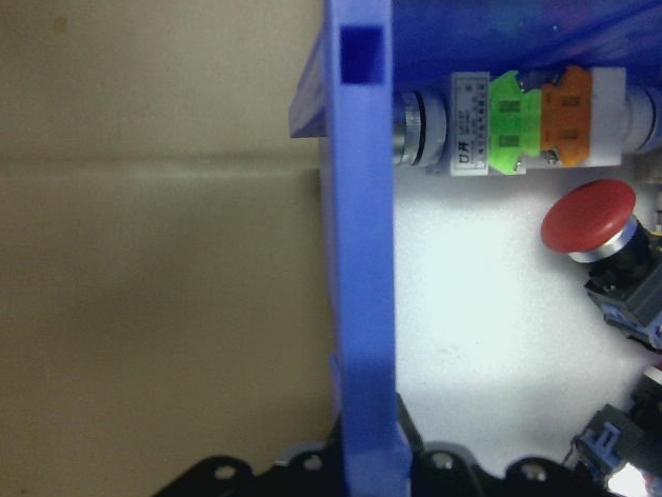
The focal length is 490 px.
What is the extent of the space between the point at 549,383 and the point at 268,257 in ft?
0.595

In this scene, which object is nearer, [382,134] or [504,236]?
[382,134]

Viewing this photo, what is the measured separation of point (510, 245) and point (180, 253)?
18.3cm

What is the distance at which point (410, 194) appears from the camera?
0.872ft

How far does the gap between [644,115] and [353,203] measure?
0.198 m

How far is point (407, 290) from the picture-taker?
0.274m

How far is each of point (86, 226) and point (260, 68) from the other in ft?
0.410

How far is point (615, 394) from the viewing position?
0.946 ft

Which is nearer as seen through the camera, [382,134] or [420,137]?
[382,134]

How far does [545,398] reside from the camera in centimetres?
28.8

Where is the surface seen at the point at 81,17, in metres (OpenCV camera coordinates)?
(-0.128, -0.118, 0.249)

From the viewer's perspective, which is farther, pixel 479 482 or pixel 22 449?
pixel 22 449

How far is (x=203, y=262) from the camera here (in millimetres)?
266

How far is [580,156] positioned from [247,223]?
6.55 inches

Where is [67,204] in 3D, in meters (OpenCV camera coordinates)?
(-0.139, -0.023, 0.259)

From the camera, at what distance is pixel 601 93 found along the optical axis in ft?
0.695

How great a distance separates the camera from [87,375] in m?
0.271

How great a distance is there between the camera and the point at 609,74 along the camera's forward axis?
0.212 metres

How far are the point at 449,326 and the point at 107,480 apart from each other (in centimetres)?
21.9

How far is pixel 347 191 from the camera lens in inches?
3.58

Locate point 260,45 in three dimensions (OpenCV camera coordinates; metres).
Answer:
(-0.037, -0.107, 0.256)
